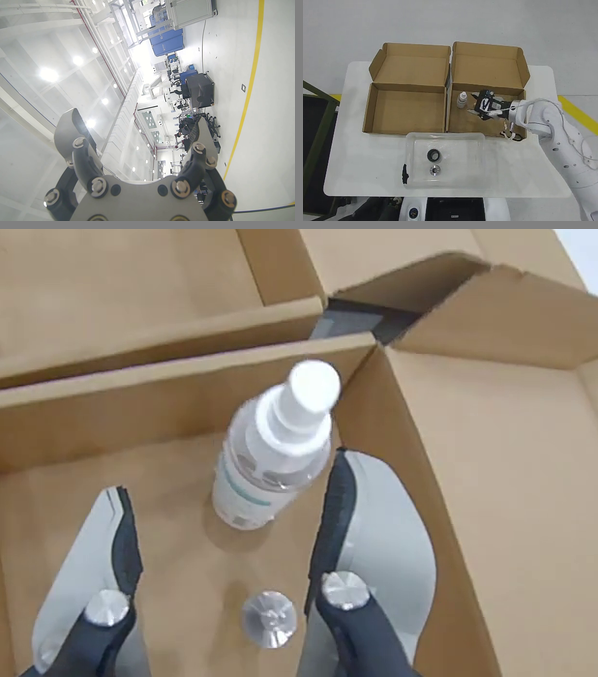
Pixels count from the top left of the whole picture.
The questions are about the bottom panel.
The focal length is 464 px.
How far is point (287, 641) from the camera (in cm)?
25.1
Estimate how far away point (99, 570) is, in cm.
10.0
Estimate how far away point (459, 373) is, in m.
0.25
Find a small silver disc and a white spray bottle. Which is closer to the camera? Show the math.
Small silver disc: at (271, 618), depth ≈ 24.7 cm
White spray bottle: at (275, 451), depth ≈ 15.6 cm
Compare the depths: 15.6 < 24.7
Answer: white spray bottle
